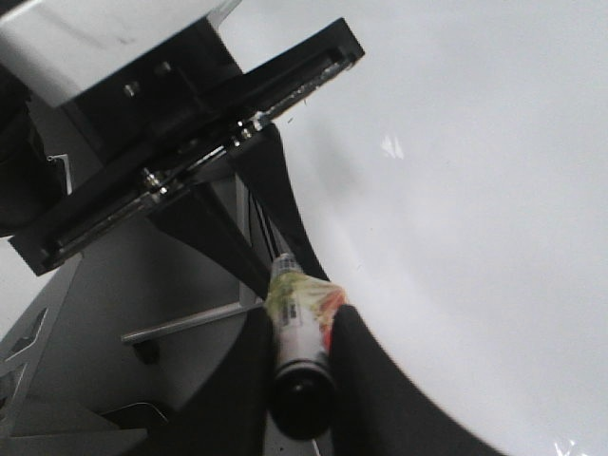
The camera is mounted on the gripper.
How much is the distance from the spot at pixel (326, 125) to the spot at pixel (276, 308), in cm?
Answer: 25.3cm
Say the depth of the spot at pixel (122, 138). In cm, please.
Answer: 16.8cm
What's the distance from my viewpoint to the spot at pixel (512, 17), in cm?
Answer: 28.8cm
What is the true 3D distance from the spot at pixel (122, 138) to the spot at pixel (512, 17), in cm?
Answer: 24.5cm
Could you estimate how far the spot at pixel (276, 308) is from the camera, in cm?
Answer: 11.2cm
